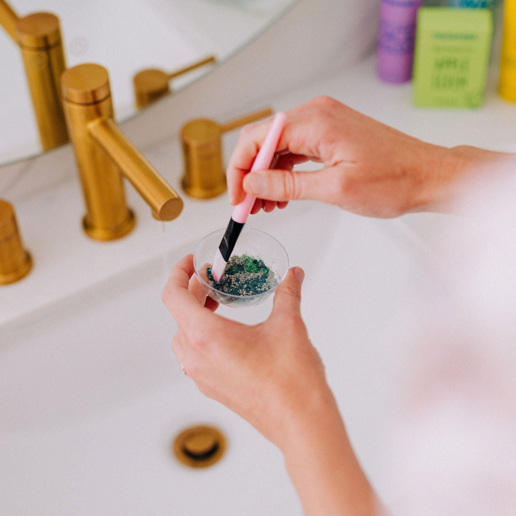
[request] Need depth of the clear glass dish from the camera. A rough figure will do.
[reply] approximately 96 cm
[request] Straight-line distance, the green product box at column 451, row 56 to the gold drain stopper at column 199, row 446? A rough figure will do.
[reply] approximately 51 cm
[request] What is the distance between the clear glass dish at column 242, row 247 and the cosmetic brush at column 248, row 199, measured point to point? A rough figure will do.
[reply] approximately 9 cm
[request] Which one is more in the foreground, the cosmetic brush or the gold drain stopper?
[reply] the cosmetic brush
